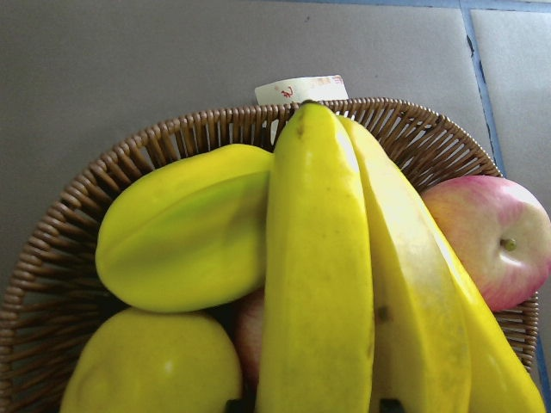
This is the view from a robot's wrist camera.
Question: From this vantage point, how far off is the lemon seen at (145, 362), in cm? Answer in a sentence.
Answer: The depth is 14.7 cm.

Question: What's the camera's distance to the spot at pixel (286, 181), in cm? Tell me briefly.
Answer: Depth: 14.5 cm.

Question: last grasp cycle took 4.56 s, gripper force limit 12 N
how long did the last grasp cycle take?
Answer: The last grasp cycle took 4.56 s.

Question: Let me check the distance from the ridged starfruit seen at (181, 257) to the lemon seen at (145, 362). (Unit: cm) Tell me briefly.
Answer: Straight line: 4.0 cm.

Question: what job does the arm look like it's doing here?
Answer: It looks like it's picking fruit from, or placing fruit into, a wicker basket.

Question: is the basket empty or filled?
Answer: filled with fruit

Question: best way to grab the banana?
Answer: gently around the middle, don't squeeze

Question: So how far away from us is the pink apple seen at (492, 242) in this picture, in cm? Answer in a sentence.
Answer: It's roughly 21.2 cm from the lens.

